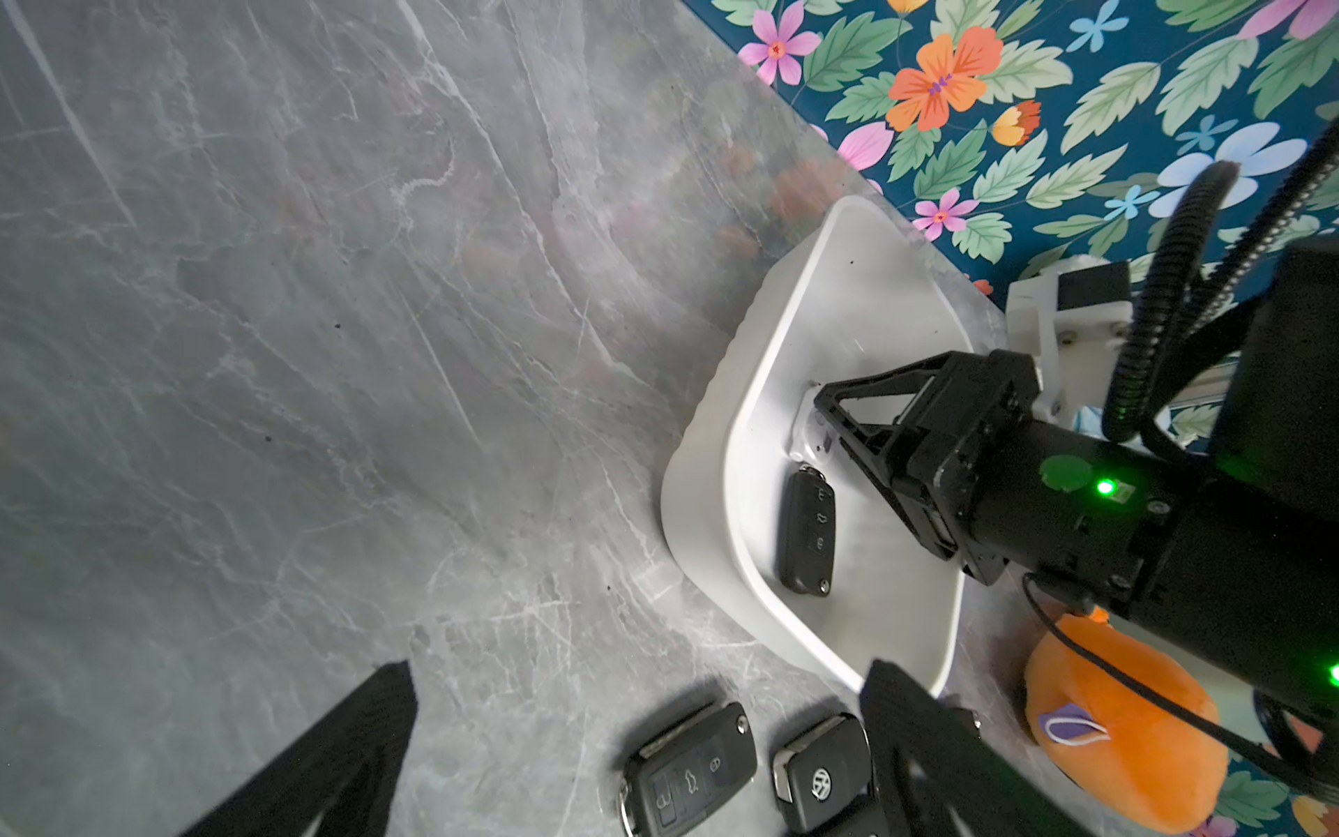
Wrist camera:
A ruler laid along the black car key @ (806, 538) would read about 7 cm.
By my estimate, the black car key @ (806, 538) is 26 cm from the camera.
